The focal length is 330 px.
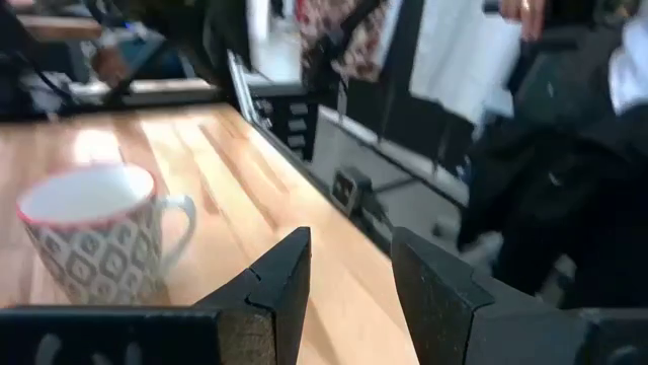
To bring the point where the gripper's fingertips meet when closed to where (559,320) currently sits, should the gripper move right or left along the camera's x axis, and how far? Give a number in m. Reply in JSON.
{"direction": "right", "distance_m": 0.020}

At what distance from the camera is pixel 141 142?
52.2 centimetres

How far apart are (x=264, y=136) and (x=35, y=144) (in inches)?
13.39

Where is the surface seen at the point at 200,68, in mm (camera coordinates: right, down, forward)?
(-90, -84, 235)

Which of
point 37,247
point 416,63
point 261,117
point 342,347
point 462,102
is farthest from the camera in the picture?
point 416,63

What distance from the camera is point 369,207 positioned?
39.5 centimetres

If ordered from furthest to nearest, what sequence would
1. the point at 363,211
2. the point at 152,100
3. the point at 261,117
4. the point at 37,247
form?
the point at 261,117
the point at 152,100
the point at 363,211
the point at 37,247

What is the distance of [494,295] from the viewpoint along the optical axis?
0.063 metres

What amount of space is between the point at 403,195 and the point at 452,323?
6.487 feet

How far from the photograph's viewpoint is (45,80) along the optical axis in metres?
0.566

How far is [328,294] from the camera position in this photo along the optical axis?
12.32 inches

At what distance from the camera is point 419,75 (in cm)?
215.1

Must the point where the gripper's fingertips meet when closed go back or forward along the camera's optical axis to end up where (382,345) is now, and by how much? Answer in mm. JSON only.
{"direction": "forward", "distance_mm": 164}

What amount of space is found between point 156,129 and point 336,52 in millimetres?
441

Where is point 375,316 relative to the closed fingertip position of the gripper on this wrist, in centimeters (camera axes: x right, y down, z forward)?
(3.5, 10.1, 18.8)

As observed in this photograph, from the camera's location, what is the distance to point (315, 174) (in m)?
0.499

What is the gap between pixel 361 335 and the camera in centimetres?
28.0

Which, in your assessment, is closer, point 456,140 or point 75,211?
point 75,211

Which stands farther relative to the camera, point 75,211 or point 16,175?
point 16,175

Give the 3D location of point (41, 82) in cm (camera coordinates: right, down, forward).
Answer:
(-49.6, -17.8, 56.4)

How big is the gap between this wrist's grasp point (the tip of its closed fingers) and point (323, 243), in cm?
26.8

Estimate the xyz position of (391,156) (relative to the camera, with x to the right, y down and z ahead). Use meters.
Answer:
(0.480, -0.211, 2.418)

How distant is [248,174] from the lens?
18.83 inches

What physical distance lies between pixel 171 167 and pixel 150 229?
0.819 feet

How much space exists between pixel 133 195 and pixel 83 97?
0.499 meters

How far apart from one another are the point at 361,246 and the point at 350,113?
2602mm
